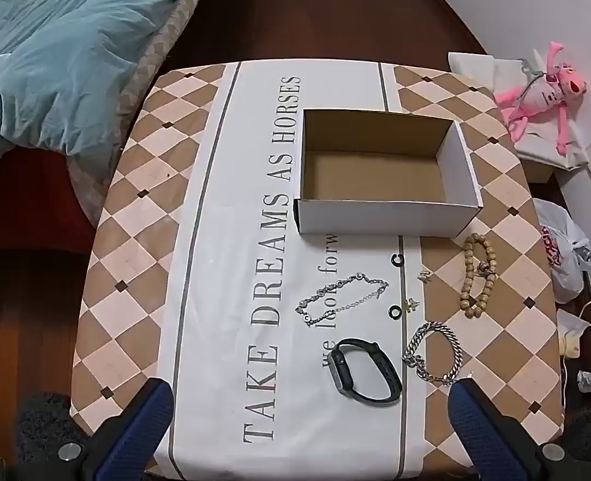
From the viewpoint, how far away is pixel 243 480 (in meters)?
0.258

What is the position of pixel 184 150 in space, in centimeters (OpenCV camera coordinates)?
(-14.6, -12.1, 41.6)

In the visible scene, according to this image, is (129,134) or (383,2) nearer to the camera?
(129,134)

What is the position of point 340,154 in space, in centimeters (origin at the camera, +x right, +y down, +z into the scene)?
(5.4, -10.5, 39.7)

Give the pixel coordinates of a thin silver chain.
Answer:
(342, 297)

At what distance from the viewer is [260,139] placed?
0.416m

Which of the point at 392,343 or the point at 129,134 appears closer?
the point at 392,343

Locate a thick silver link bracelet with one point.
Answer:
(435, 352)

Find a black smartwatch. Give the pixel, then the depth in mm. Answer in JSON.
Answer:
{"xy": [364, 371], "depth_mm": 293}

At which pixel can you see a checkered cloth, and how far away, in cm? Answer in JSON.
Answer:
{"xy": [132, 251], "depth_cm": 35.8}

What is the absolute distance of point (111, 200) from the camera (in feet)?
1.282

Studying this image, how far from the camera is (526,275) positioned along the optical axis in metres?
0.324

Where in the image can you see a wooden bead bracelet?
[479,273]

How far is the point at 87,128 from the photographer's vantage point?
392mm

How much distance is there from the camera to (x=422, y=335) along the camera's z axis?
0.302 meters

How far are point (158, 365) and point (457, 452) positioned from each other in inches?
12.35

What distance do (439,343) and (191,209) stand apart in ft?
1.006

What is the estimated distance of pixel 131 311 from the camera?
0.327 metres

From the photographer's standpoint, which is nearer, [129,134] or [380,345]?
[380,345]

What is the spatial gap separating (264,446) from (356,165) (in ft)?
1.051

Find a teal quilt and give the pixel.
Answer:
[34, 54]

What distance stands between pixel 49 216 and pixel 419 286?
65.0cm

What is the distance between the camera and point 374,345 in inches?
11.77
